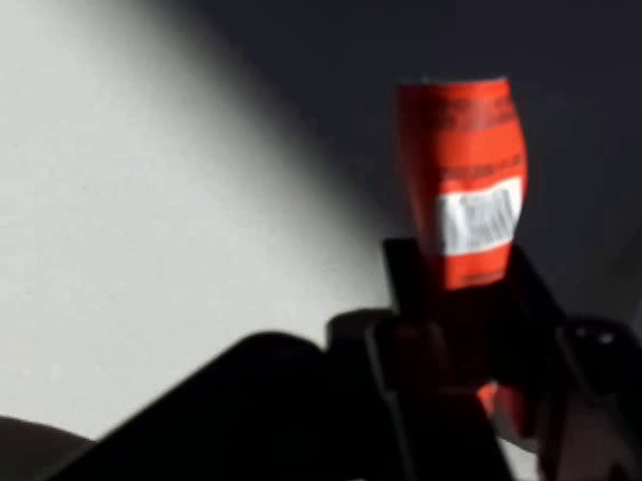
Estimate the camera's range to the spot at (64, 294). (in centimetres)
Approximately 31.3 centimetres.
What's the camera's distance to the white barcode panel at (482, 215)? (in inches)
Approximately 5.6 inches.
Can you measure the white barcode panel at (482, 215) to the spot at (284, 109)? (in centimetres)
Approximately 20.4 centimetres.
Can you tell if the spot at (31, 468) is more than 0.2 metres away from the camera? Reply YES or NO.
YES.
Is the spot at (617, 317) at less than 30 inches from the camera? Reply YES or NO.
YES.
